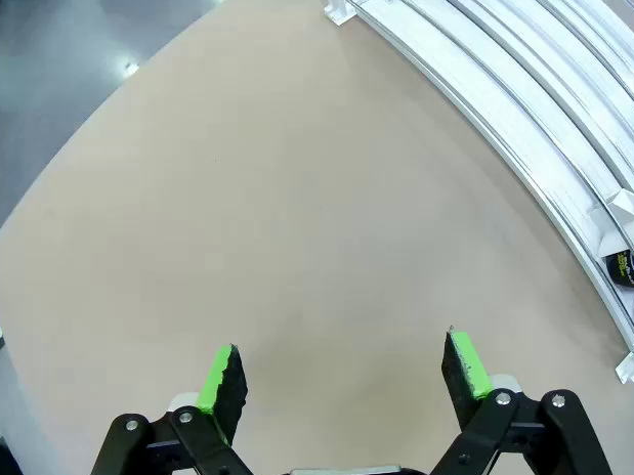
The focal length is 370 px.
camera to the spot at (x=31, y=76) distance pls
The depth is 65.8 inches.
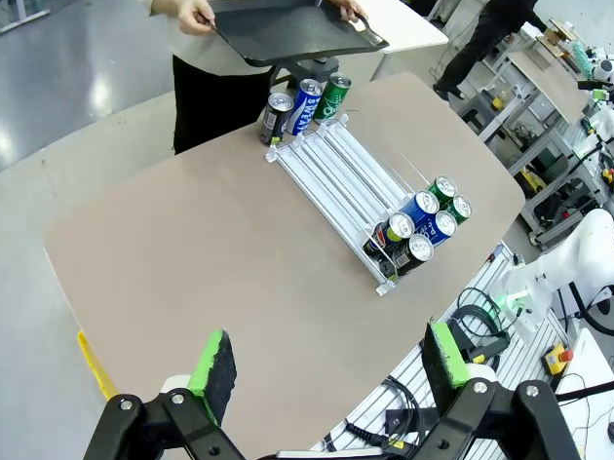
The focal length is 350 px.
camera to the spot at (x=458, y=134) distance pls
The depth is 40.1 inches.
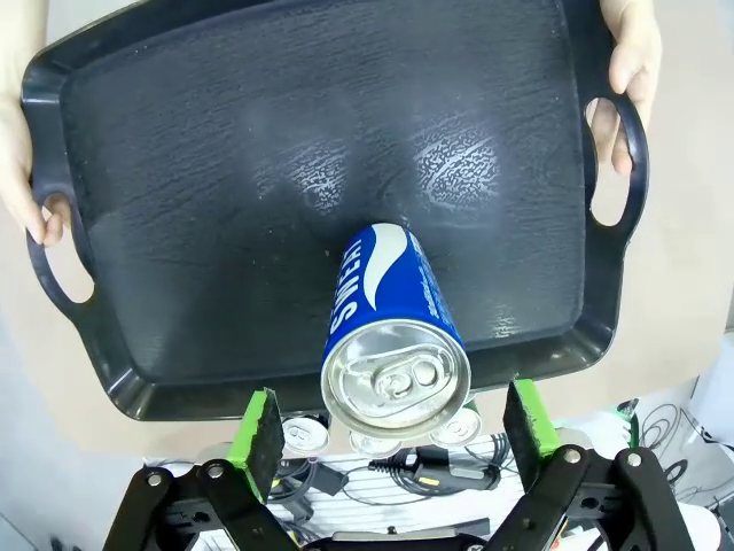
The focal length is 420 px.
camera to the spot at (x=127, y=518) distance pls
The depth is 3.0 inches.
